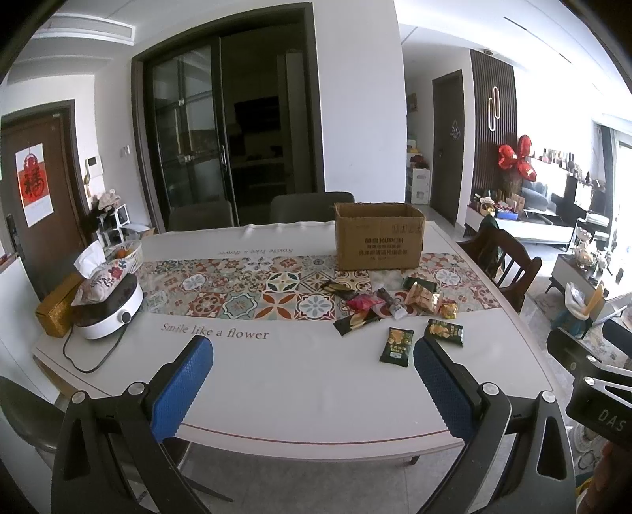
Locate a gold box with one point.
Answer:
(57,312)

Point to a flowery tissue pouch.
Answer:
[101, 277]

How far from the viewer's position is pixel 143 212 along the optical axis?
5.799 feet

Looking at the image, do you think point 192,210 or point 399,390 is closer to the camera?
point 399,390

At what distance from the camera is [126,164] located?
152.7 centimetres

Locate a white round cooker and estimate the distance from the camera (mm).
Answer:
[109, 307], 453 mm

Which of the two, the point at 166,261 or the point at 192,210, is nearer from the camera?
the point at 166,261

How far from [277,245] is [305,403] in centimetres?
57.9

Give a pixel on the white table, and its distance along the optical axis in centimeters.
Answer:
[277,376], 38.2 centimeters

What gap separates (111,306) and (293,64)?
183.2cm

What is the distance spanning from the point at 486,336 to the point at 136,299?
33.10 inches

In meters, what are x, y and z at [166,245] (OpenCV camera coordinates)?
(-0.637, -0.100, 0.915)

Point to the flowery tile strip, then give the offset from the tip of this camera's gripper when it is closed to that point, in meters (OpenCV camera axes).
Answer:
(237, 289), offset (-0.197, 0.018, 0.483)

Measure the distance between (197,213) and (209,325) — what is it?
74.6 cm

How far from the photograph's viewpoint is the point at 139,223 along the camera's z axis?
1.816 meters

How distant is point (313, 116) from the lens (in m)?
1.397

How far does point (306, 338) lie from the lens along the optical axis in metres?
0.456

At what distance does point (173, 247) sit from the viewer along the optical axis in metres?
0.892

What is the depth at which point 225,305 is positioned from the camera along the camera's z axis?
559 millimetres

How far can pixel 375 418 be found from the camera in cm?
30.1

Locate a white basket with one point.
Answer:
[134, 257]

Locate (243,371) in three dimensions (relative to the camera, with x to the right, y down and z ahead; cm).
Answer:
(-12.3, 18.1, 39.2)
